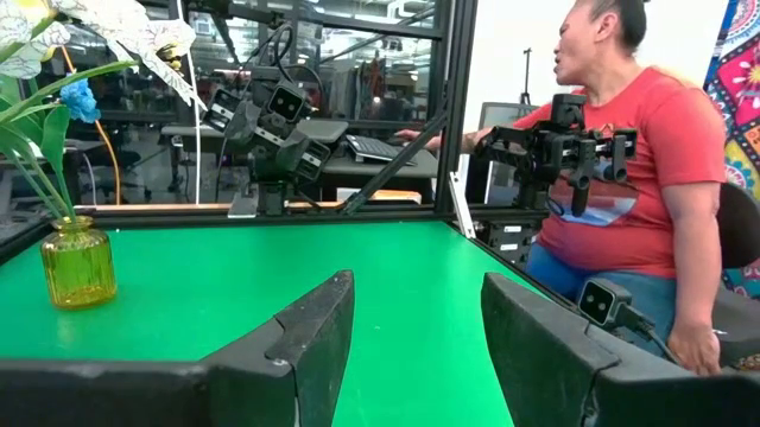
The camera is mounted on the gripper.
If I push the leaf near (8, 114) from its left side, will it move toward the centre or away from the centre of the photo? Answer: toward the centre
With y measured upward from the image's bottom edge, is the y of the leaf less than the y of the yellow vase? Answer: no
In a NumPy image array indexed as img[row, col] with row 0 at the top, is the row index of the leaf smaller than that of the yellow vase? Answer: yes
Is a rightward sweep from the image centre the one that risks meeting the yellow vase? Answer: no
